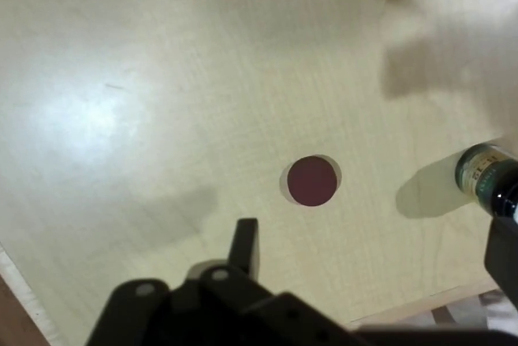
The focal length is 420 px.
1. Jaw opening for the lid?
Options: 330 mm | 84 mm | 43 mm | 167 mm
43 mm
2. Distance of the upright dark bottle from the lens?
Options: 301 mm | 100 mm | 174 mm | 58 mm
301 mm
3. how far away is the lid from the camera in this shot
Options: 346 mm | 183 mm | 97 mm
346 mm
